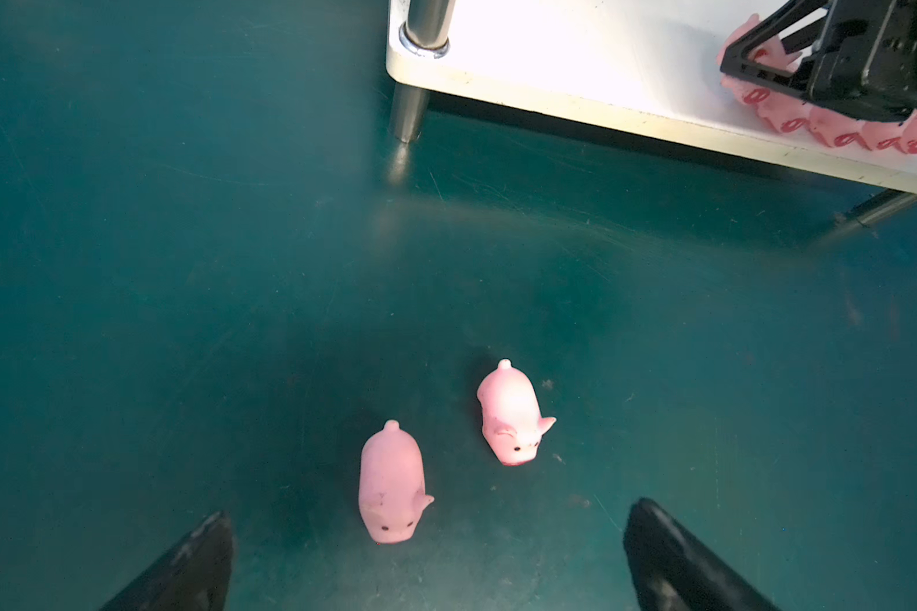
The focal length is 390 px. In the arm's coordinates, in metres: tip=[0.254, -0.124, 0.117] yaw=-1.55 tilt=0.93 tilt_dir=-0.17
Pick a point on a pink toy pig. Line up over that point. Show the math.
Pink toy pig: at (514, 426)
Where the gripper would land: (375, 511)
Offset right in the picture ≈ 0.069 m
Offset up in the picture ≈ 0.034 m
Picture right, in the arm's axes = (cos(yaw), sin(yaw)) = (cos(-1.55), sin(-1.55)) = (0.021, -1.000)
Picture up, in the arm's axes = (-sin(yaw), cos(yaw)) = (1.000, 0.021)
Move = offset right · picture right + offset up · picture up = 0.069 · (0.021, -1.000) + 0.034 · (1.000, 0.021) = (0.035, -0.068) m
Target = tip + move = (0.254, -0.124) + (0.035, -0.068) = (0.289, -0.192) m
Distance to move = √(0.035² + (-0.068)²) = 0.076 m
Lined up before moving (within 0.02 m)? 0.076 ≥ 0.02, so no
